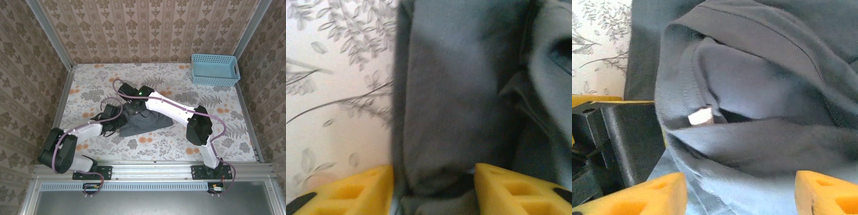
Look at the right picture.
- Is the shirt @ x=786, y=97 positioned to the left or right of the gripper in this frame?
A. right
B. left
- A
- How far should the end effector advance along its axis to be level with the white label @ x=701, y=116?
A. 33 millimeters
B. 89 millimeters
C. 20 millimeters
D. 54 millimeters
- D
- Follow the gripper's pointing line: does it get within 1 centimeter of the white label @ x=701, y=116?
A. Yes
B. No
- B
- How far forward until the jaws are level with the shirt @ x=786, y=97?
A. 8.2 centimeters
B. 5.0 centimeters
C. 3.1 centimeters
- A
